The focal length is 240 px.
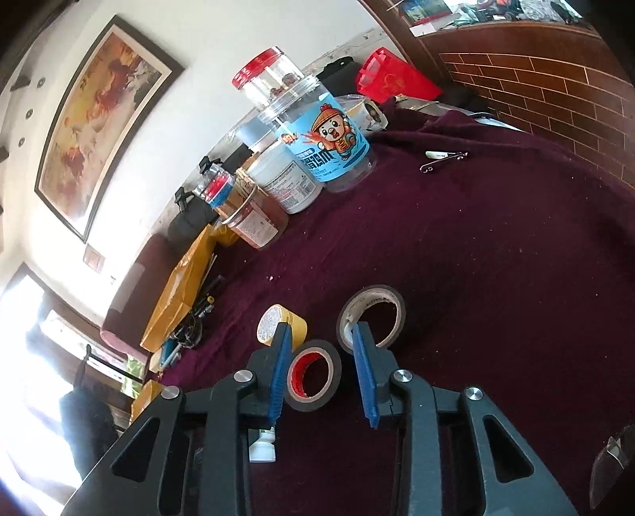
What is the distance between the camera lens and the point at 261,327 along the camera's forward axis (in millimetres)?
235

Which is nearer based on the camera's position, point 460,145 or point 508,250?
point 508,250

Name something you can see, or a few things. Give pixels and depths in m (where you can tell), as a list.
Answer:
- red-core roll (314, 375): 0.199 m
- framed painting (99, 119)

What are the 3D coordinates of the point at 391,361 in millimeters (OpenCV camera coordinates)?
(29, 38, 91)

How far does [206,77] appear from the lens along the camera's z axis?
109.0 centimetres

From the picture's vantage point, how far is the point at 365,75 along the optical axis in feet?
2.653

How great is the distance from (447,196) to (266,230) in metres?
0.274

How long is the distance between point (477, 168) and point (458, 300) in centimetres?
15.3

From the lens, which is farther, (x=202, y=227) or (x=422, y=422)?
(x=202, y=227)

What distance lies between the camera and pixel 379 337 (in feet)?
0.597

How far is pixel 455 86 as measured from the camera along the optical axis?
2.503 ft

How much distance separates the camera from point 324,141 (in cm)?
28.9

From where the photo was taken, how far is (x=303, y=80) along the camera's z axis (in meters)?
0.248

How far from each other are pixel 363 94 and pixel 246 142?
2.386ft

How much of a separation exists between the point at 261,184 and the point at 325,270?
7.58 inches

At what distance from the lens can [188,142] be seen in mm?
1358

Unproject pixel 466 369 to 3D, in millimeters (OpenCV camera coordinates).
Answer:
(94, 64, 124)

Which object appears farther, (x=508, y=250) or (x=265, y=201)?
(x=265, y=201)
